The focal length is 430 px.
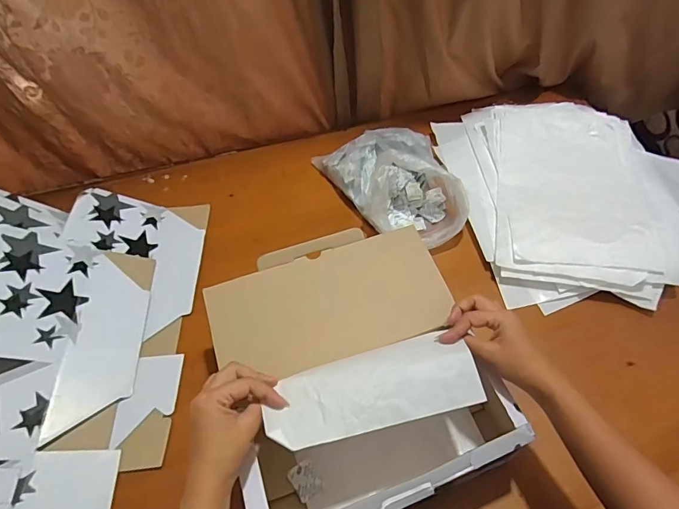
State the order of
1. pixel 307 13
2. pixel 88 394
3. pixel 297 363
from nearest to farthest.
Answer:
pixel 297 363 → pixel 88 394 → pixel 307 13

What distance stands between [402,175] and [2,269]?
57.2cm

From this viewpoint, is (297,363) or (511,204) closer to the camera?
(297,363)

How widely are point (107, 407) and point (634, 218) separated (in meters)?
0.80

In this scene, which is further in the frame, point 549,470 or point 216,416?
point 549,470

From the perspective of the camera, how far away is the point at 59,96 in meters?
0.67

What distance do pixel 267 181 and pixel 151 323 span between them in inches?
12.15

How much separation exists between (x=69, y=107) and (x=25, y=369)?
395 mm

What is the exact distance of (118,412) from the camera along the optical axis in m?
0.55

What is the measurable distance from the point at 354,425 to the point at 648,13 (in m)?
0.91

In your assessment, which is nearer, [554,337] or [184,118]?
[554,337]

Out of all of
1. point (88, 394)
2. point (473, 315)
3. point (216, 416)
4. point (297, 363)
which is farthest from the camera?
point (88, 394)

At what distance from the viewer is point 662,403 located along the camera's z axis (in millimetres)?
517

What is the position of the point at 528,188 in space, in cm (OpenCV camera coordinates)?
(31.8, -11.1, 69.4)

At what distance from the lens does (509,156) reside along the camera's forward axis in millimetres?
743

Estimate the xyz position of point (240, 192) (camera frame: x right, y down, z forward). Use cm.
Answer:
(-17.4, -11.0, 77.5)

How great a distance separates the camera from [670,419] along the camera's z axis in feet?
1.66

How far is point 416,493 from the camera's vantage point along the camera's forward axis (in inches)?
15.32

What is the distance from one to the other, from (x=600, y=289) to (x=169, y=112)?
28.83 inches

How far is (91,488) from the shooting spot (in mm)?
501

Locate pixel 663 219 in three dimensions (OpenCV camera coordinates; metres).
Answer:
(0.511, -0.055, 0.636)

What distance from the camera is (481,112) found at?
0.82 m

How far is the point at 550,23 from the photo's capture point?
746 mm
